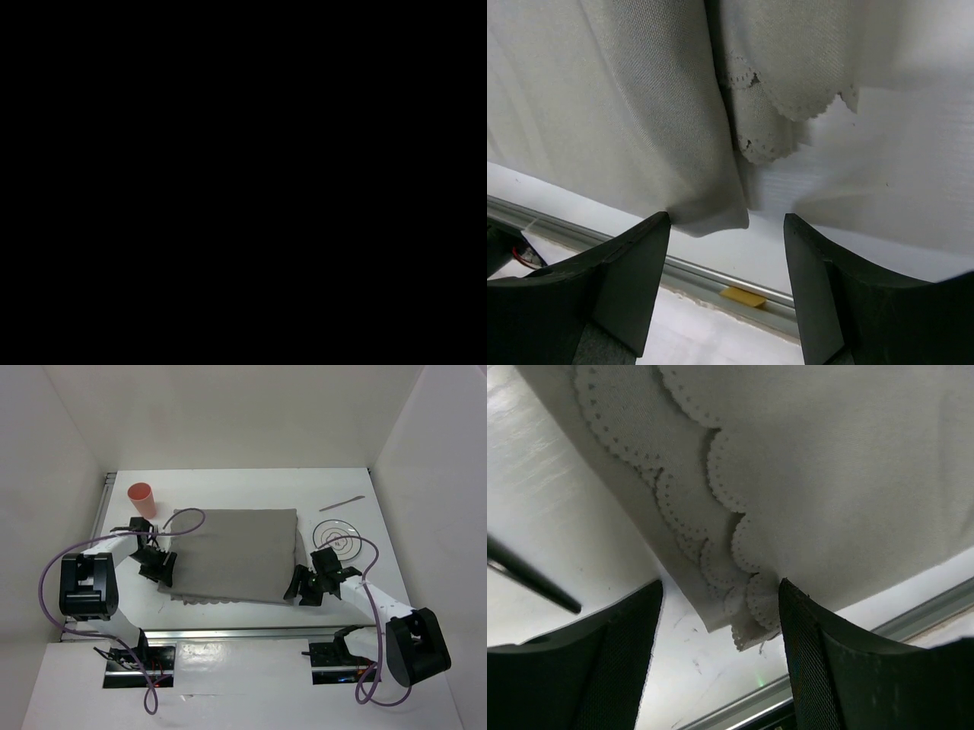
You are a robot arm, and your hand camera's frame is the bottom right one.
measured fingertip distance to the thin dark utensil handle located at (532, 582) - 3 inches.
